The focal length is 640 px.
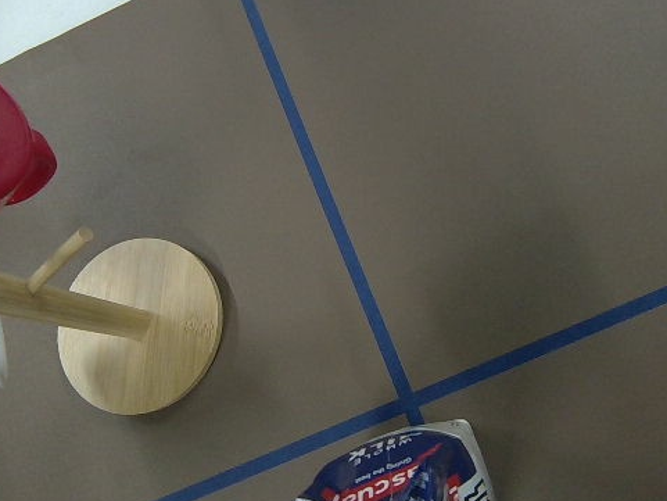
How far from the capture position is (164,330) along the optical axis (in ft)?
1.547

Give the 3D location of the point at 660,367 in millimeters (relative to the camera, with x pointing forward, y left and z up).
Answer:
(403, -207, -74)

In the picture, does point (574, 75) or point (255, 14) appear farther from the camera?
point (255, 14)

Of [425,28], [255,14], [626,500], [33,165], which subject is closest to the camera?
[33,165]

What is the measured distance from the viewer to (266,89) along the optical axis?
510mm

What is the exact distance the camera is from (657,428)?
0.397 metres

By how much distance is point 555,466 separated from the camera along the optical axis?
1.330ft

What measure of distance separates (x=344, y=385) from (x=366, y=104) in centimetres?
20.8

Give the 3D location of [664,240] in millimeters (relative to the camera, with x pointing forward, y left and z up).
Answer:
(418, -219, 6)

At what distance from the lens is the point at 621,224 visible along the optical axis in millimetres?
427

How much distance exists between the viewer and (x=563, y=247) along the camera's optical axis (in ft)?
1.418

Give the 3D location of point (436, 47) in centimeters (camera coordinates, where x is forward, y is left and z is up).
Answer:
(48.5, -7.8, 15.5)

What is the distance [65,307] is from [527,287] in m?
0.290

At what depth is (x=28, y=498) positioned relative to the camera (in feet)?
1.579

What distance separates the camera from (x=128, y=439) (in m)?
0.474

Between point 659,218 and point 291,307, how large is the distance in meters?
0.259

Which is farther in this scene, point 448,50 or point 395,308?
point 448,50

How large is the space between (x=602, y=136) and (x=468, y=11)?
0.463ft

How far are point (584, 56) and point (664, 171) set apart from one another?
10.2 cm

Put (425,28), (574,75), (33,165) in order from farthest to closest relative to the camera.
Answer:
(425,28) → (574,75) → (33,165)

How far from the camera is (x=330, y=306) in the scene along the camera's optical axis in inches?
18.12

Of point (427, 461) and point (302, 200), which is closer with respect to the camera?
point (427, 461)

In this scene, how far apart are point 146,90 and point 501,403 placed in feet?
1.212
